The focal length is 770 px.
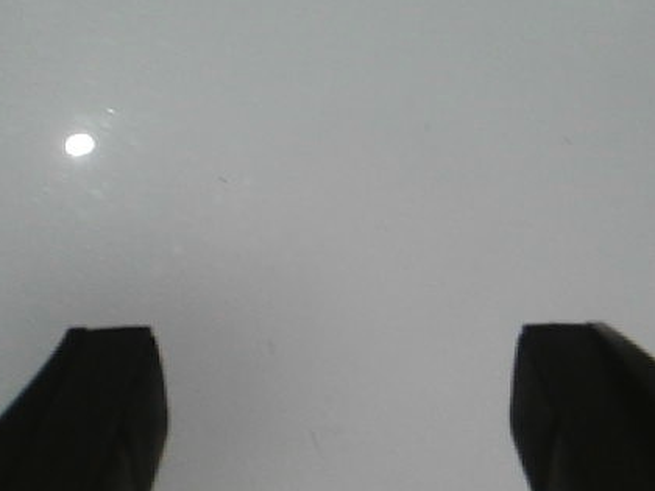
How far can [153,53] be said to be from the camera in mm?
529

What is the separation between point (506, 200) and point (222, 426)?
232 mm

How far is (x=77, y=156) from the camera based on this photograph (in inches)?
19.37

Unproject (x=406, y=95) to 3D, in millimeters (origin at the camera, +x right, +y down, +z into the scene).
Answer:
(56, -106, 537)

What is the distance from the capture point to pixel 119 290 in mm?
461

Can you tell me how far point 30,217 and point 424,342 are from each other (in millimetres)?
253

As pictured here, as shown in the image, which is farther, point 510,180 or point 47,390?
point 510,180

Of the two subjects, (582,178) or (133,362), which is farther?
(582,178)

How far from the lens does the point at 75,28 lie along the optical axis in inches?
20.87

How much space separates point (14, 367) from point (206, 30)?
26.0 centimetres

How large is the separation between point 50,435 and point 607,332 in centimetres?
7.3

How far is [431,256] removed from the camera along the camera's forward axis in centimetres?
49.1

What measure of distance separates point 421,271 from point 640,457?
399mm

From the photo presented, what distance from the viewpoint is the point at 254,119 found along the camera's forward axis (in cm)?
51.7

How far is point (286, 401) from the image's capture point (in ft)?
1.47

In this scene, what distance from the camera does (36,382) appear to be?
100 mm

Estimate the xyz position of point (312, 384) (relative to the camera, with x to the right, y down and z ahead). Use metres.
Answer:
(-0.009, 0.080, 0.452)

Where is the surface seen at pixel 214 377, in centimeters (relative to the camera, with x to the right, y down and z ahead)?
(-6.5, 7.5, 44.8)

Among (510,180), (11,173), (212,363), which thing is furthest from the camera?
(510,180)

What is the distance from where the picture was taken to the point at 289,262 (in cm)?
47.9

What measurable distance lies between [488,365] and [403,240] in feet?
0.30

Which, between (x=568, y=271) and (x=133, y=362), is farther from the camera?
(x=568, y=271)

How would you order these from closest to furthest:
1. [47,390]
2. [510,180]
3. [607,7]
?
1. [47,390]
2. [510,180]
3. [607,7]
